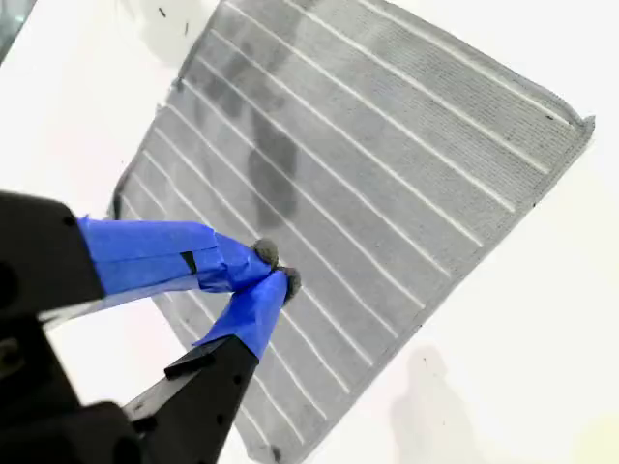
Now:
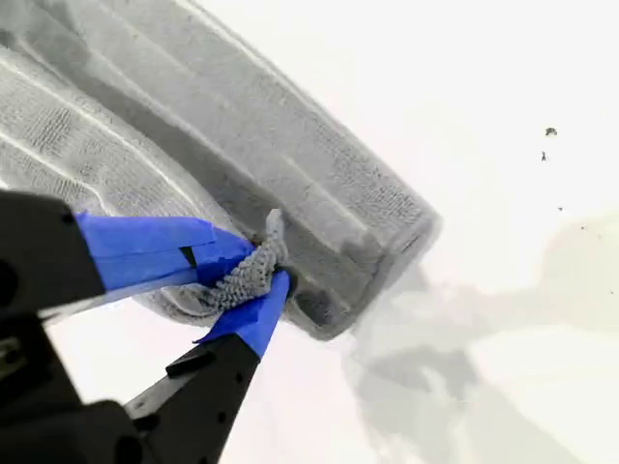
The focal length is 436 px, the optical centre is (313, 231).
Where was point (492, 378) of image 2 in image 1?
out of view
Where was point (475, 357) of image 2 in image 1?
out of view
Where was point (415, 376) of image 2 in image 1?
out of view
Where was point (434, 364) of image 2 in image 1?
out of view
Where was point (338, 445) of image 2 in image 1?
out of view
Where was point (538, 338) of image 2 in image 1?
out of view
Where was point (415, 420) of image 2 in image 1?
out of view
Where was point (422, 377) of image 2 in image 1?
out of view
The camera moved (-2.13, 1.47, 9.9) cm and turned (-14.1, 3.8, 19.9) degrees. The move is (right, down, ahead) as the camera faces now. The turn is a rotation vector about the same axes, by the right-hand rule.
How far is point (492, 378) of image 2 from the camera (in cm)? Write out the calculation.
Match in image 1: out of view, so can't triangulate
Depth ≈ 17.2 cm
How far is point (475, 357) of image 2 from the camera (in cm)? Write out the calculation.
Match in image 1: out of view, so can't triangulate
Depth ≈ 17.5 cm
